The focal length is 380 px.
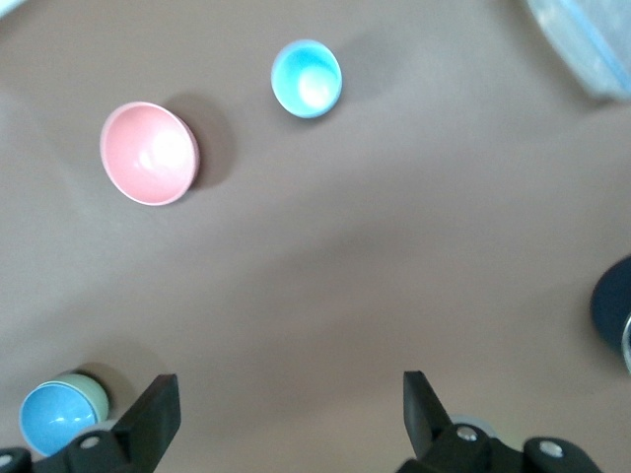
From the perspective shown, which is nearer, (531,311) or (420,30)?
(420,30)

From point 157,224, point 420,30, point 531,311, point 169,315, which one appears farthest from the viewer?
point 169,315

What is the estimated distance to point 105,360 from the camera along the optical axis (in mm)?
685

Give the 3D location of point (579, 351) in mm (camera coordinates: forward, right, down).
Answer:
(525, 363, 158)

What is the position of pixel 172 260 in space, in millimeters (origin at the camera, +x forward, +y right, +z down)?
(602, -231, 36)

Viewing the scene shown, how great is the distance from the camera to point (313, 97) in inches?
19.29

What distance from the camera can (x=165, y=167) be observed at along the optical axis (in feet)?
1.789

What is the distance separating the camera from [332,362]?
59.9 centimetres

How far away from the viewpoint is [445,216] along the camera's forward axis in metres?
0.507

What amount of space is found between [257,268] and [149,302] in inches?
8.12

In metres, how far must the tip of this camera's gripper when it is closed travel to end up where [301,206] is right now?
0.390

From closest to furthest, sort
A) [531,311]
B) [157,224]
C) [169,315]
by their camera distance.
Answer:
[531,311] → [157,224] → [169,315]

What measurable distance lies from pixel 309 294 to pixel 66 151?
0.435 meters

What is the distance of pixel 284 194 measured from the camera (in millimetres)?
540

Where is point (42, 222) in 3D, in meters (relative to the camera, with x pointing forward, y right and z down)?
(0.629, -0.458, -0.026)

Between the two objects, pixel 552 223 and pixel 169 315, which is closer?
pixel 552 223

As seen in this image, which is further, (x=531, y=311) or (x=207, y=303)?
(x=207, y=303)

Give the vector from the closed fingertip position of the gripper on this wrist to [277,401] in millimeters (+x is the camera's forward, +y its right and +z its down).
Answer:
(475, -57, 215)

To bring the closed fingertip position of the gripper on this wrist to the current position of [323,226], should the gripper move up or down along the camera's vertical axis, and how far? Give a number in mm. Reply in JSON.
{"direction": "up", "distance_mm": 77}

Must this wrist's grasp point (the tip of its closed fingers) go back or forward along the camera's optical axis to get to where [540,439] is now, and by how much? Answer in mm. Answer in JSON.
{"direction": "back", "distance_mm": 65}

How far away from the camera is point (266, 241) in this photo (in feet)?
1.850

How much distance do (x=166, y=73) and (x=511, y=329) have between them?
60.0 cm

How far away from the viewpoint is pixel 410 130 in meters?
0.486

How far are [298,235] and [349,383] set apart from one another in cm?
25.4

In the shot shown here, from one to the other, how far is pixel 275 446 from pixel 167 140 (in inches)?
21.25

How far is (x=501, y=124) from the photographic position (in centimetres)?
46.5

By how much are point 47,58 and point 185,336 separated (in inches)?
18.41
